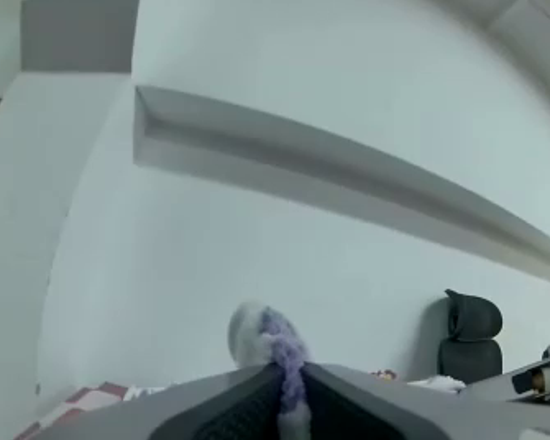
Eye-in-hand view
**distance camera the surface at [256, 194]
Report lengths in centimetres.**
Somewhere near 69.2 centimeters.

**Is it the surface at [286, 396] or the surface at [389, 337] that's closer to the camera?**
Going with the surface at [286, 396].

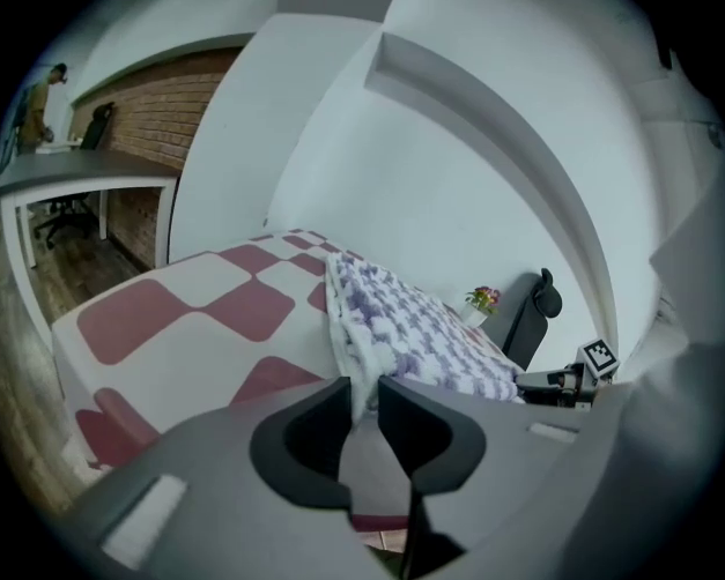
**distance camera the surface at [378, 131]
Report lengths in centimetres.**
Somewhere near 56.9 centimeters.

**Is it the surface at [376, 156] or the surface at [463, 248] that's closer to the camera?**
Going with the surface at [376, 156].

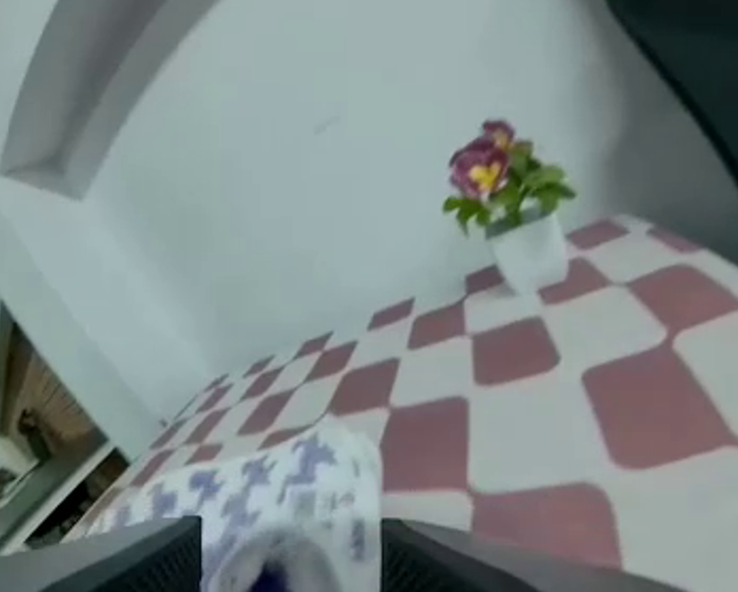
**distance camera the surface at [325, 232]
Report lengths in centimetres.**
Somewhere near 52.0 centimeters.

**Is it the surface at [552, 380] or the surface at [177, 351] that's closer to the camera?**
Going with the surface at [552, 380].

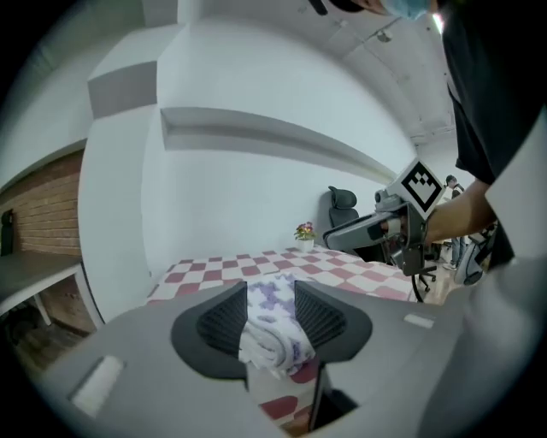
**distance camera the surface at [184, 271]
Report lengths in centimetres.**
Somewhere near 41.4 centimeters.

**Is it the surface at [308, 112] or the surface at [215, 280] that's closer to the camera?**
Going with the surface at [215, 280].

